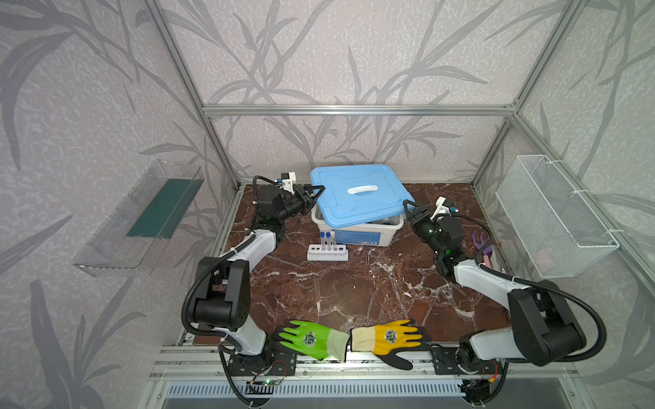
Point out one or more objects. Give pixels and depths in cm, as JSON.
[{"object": "white test tube rack", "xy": [316, 253], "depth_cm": 96.7}, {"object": "white wire mesh basket", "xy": [558, 230], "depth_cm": 65.0}]
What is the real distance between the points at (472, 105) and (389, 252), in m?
0.664
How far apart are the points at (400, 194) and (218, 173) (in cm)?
82.1
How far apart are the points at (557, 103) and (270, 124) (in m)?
1.021
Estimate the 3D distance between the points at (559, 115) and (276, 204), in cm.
93.3
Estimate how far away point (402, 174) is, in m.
1.252
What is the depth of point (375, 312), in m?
0.855
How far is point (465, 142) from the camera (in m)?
1.127
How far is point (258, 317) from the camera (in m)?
0.854
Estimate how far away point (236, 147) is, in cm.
112.6
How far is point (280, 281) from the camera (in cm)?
92.9
